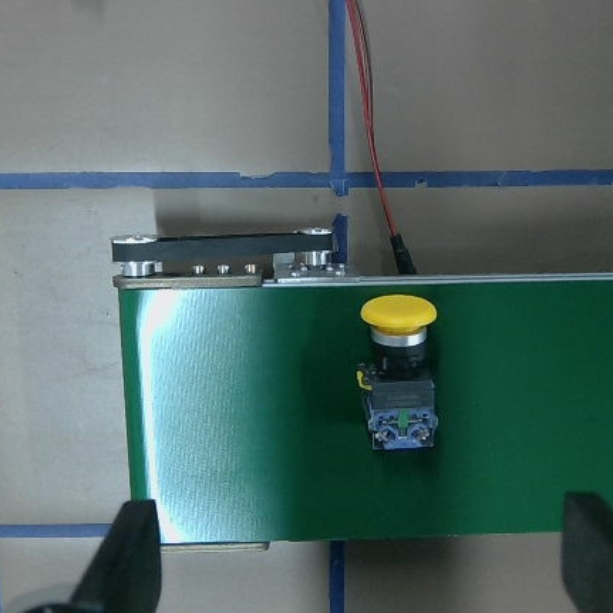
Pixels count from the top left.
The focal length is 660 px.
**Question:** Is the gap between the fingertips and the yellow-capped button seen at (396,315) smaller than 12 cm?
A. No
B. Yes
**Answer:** A.

